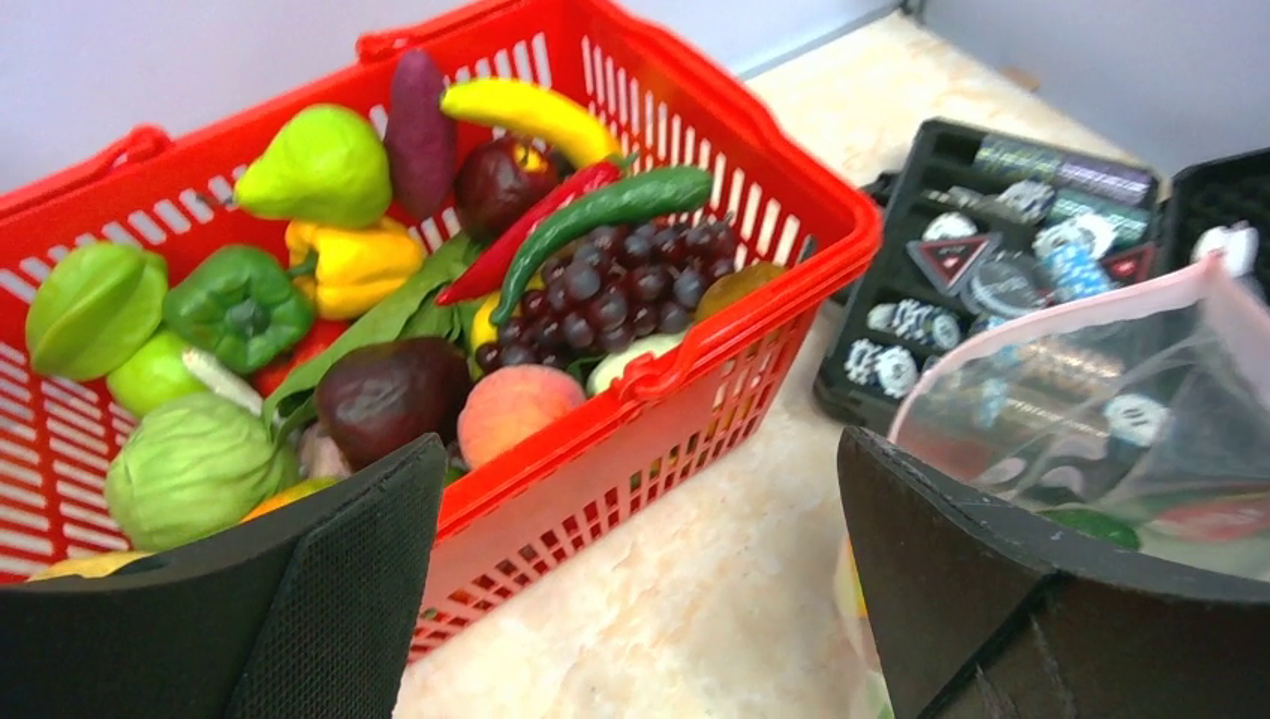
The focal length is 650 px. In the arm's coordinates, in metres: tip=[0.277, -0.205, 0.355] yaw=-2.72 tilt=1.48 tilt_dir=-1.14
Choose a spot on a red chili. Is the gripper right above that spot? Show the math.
Red chili: at (478, 280)
Going straight down, the gripper lands at: (682, 679)
Error right in the picture ≈ -0.105 m
Error up in the picture ≈ 0.174 m
Picture right, in the arm's axes = (cos(yaw), sin(yaw)) = (cos(-2.72), sin(-2.72)) = (-0.912, -0.409)
Picture up, in the arm's axes = (-sin(yaw), cos(yaw)) = (0.409, -0.912)
Move = error right × picture right + error up × picture up = -0.105 × (-0.912, -0.409) + 0.174 × (0.409, -0.912) = (0.167, -0.116) m
New position = tip + move = (0.277, -0.205) + (0.167, -0.116) = (0.444, -0.321) m
Length of the move = √(0.167² + (-0.116)²) = 0.203 m
Lined up (within 0.02 m)? 0.203 ≥ 0.02, so no
